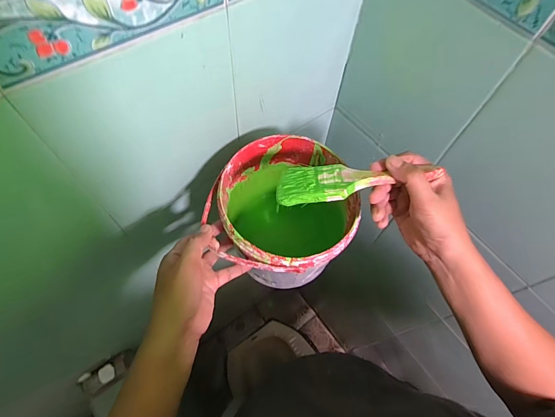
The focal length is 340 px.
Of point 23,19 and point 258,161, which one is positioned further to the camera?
point 258,161

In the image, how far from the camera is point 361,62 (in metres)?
0.505

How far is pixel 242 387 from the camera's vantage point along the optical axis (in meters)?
1.378

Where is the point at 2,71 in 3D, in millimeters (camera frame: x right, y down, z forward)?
(-199, -99, 245)

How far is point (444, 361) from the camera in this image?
785 mm

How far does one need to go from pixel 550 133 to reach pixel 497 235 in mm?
163

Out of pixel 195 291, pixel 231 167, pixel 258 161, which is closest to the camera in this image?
pixel 195 291

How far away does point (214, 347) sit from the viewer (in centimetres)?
140.8

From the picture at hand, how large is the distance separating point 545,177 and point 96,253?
104.1cm

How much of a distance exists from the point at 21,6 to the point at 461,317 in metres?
0.502

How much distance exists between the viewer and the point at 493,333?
386mm

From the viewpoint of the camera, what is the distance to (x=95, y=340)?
1.024 meters

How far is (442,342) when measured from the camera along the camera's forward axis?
0.762m

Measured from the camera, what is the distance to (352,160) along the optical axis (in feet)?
2.115

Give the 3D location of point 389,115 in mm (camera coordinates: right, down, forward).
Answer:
(174, -145, 527)

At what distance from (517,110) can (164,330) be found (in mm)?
463

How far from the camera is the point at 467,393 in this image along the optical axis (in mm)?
780

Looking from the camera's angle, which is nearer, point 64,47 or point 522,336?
point 64,47

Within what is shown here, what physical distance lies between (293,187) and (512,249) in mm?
337

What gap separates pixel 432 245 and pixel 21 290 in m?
0.987

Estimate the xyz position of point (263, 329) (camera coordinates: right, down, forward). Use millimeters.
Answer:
(-66, 555, 1547)

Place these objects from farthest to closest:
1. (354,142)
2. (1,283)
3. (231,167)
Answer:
1. (1,283)
2. (354,142)
3. (231,167)
